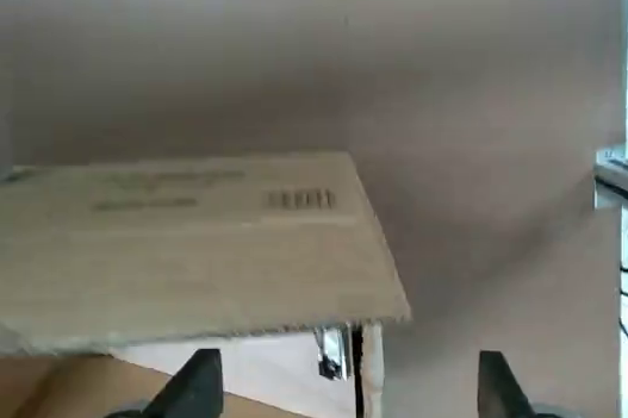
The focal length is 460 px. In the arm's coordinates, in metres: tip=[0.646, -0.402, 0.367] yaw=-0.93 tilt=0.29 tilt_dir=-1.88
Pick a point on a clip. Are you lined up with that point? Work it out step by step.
Clip: pixel (330, 353)
Spot straight below the gripper: (315, 137)
Offset right in the picture ≈ -0.001 m
Offset up in the picture ≈ -0.165 m
Picture right, in the arm's axes = (cos(yaw), sin(yaw)) = (cos(-0.93), sin(-0.93)) = (0.598, -0.802)
Picture up, in the arm's axes = (-sin(yaw), cos(yaw)) = (0.802, 0.598)
Move = offset right * picture right + offset up * picture up = -0.001 * (0.598, -0.802) + (-0.165) * (0.802, 0.598) = (-0.133, -0.098) m
New position = tip + move = (0.646, -0.402) + (-0.133, -0.098) = (0.513, -0.500) m
Length of the move = sqrt((-0.133)^2 + (-0.098)^2) = 0.165 m
Lined up (within 0.02 m)? 0.165 >= 0.02, so no
